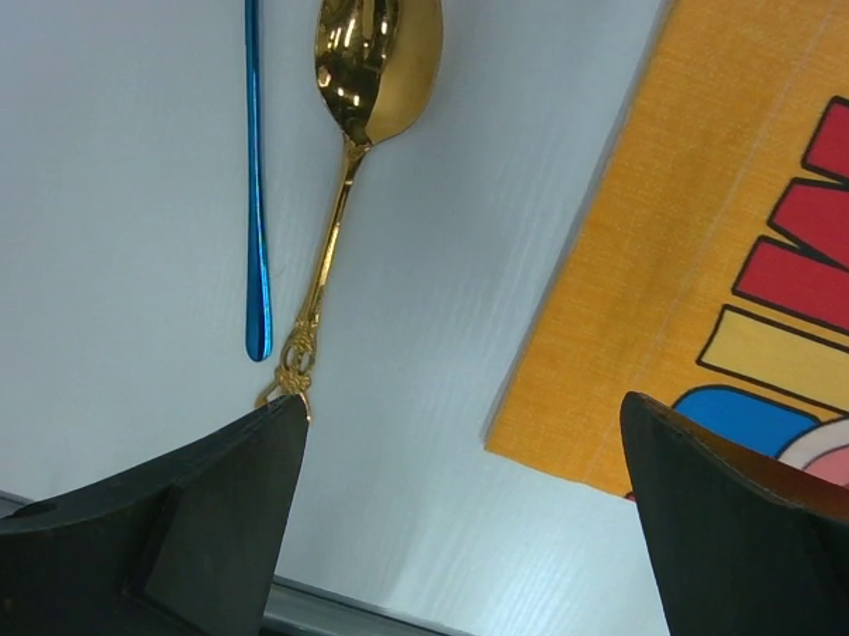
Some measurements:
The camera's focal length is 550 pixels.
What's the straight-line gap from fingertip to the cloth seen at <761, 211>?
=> 14.1 cm
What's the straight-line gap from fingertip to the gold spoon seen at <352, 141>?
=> 11.3 cm
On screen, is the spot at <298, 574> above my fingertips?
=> no
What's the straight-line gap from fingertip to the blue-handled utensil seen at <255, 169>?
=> 13.0 cm
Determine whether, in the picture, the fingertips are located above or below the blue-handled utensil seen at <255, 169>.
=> below
